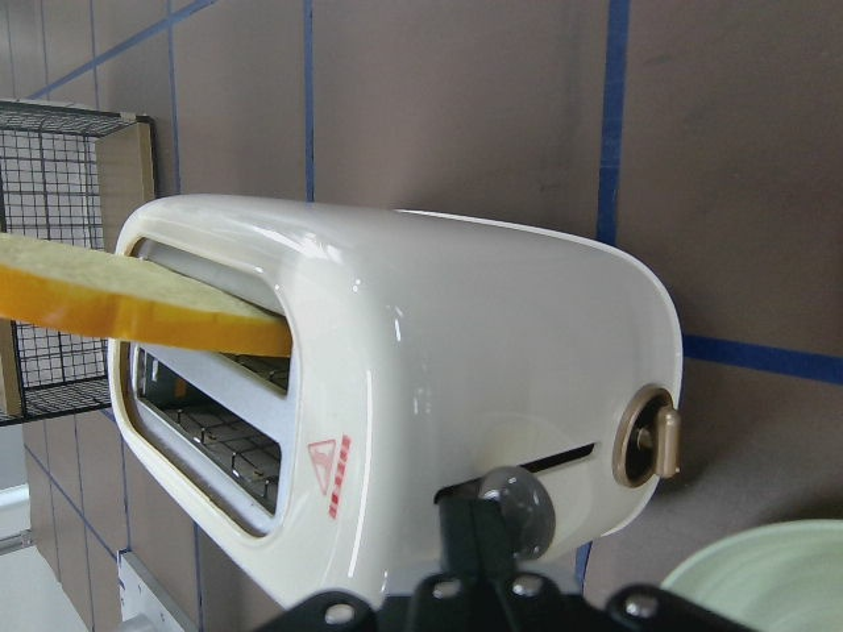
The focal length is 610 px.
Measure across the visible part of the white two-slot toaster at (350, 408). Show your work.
Real size ≈ 25.1 cm
Edges: (112, 389), (674, 435)
Size in the image = √((674 − 112)² + (435 − 389)²) = 564 px
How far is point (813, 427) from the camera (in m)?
0.230
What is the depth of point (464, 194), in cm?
34.5
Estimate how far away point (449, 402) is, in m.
0.159
